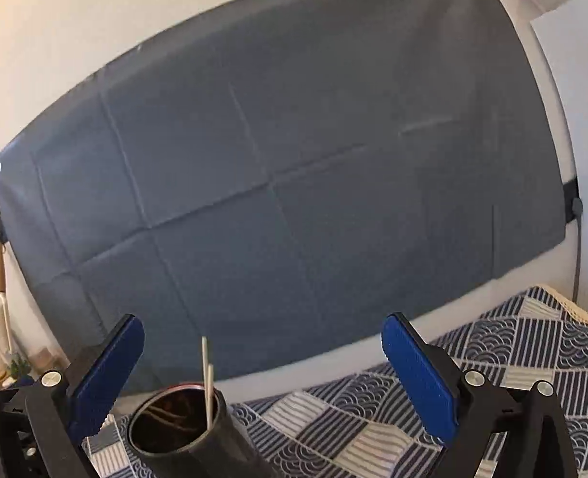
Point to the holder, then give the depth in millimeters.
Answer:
[207,457], 186 millimeters

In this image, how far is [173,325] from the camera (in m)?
0.47

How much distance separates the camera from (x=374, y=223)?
1.439 feet

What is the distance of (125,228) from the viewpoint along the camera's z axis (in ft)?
1.40

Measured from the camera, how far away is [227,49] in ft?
1.21

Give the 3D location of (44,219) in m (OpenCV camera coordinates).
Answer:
(-0.474, -0.035, 0.416)

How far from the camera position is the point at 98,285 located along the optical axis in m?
0.45

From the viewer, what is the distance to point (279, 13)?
356 mm

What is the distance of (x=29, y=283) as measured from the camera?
1.478 ft

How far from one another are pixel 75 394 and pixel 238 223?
381 mm

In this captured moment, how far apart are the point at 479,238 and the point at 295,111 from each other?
379 millimetres

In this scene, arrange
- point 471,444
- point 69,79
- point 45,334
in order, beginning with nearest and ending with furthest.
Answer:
point 471,444 < point 69,79 < point 45,334

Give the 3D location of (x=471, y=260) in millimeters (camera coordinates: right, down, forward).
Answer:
(322, 40, 464)

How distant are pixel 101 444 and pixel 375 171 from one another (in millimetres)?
676

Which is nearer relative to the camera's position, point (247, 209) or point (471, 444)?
point (471, 444)

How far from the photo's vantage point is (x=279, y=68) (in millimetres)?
379

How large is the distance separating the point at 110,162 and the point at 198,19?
0.27 metres

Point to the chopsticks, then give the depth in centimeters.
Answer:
(207, 380), 25.2 centimeters

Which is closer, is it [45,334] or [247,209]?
[247,209]
